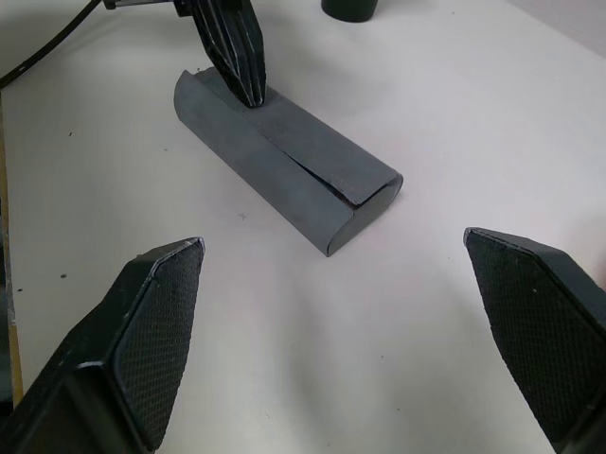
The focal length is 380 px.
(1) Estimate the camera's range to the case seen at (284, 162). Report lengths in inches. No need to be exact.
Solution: ~9 in
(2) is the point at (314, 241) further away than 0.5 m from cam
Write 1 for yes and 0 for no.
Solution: 0
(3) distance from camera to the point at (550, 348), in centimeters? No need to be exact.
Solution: ~7 cm
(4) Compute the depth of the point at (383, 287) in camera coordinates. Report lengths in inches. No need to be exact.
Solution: ~8 in
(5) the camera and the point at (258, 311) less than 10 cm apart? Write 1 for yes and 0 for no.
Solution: 0
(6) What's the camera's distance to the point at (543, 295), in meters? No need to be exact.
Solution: ~0.07 m
